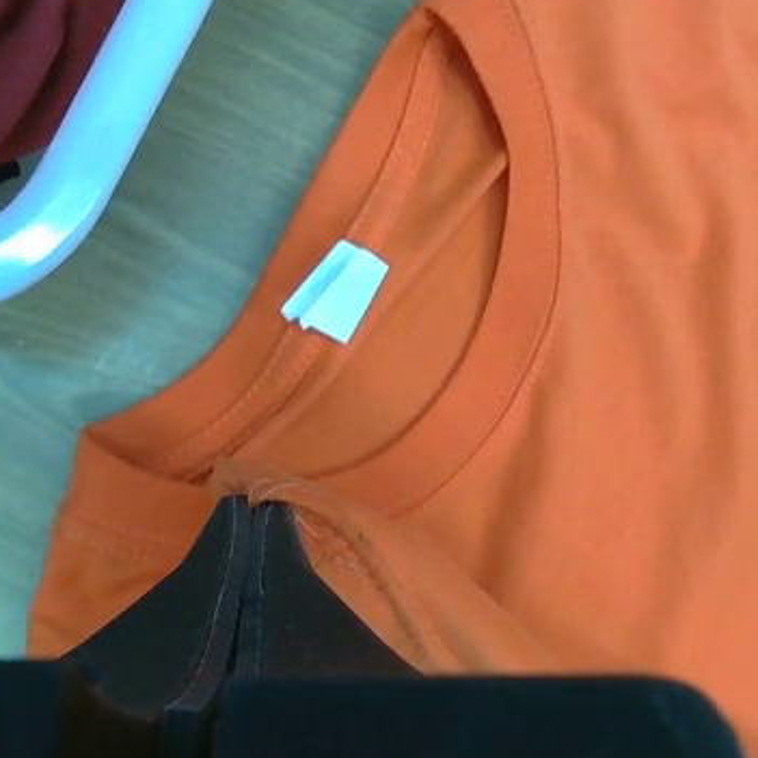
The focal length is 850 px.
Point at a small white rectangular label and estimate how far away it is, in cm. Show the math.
Pixel: (331, 305)
Edges: (313, 329), (359, 248)
Apparent size = sqrt((359 - 313)**2 + (329 - 248)**2) = 93 px
Actual size ~ 2.6 cm
Distance from the camera = focal length * actual size / apparent size = 850 * 2.6 / 93 = 23.8 cm
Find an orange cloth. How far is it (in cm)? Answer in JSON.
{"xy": [642, 420], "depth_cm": 28.4}
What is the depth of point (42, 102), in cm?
18.8
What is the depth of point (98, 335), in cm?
26.0
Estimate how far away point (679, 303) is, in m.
0.284
